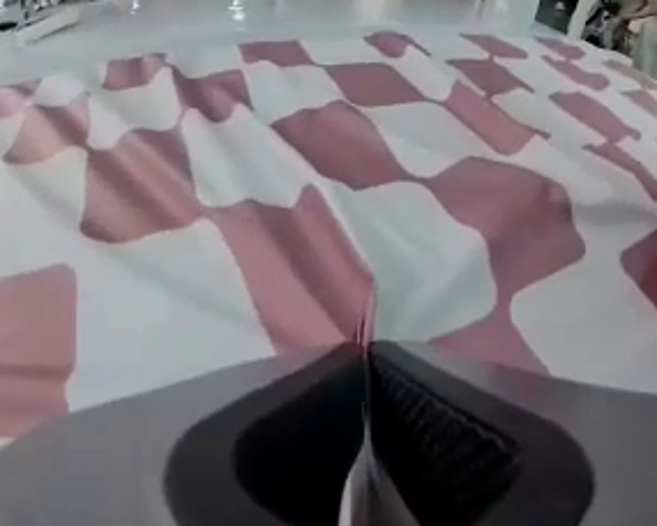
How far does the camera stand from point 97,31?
665 millimetres

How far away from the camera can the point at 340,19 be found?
770mm

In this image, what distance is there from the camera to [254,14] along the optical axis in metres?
0.761

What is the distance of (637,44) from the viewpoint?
605 mm
